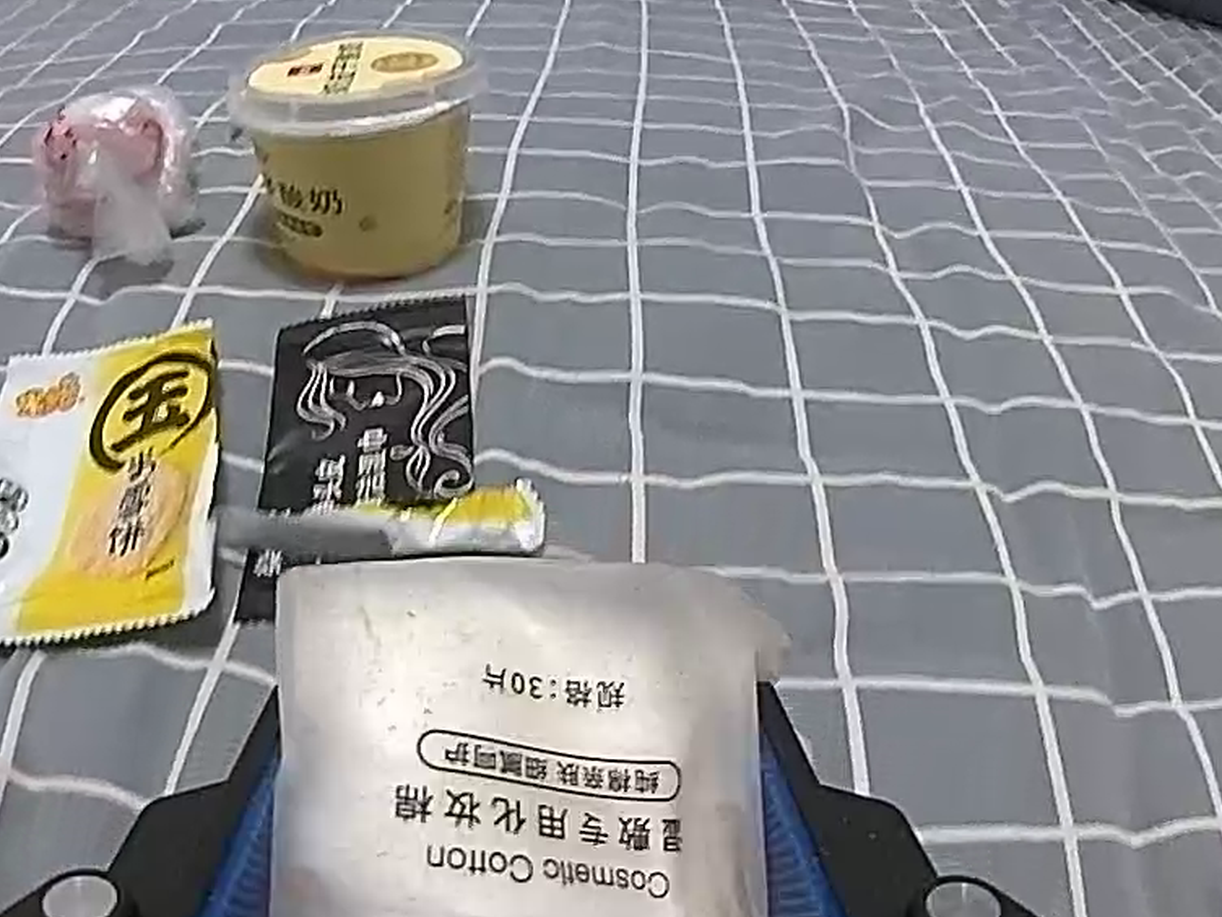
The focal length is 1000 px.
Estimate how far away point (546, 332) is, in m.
0.303
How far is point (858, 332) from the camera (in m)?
0.313
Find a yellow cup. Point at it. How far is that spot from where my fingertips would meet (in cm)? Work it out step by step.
Where the fingertips would meet: at (539, 743), depth: about 12.9 cm
Yellow cup: at (358, 129), depth: about 28.2 cm
Ahead = object depth - fingertip depth = 28.2 - 12.9 = 15.3 cm
Right of the fingertips: about -5.2 cm
Down from the fingertips: about -13.6 cm
Straight-line distance = sqrt(ahead^2 + right^2 + down^2) = sqrt(15.3^2 + (-5.2)^2 + (-13.6)^2) = 21.1 cm
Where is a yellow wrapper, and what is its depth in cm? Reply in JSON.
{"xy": [86, 532], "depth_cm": 23.8}
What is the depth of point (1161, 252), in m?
0.364
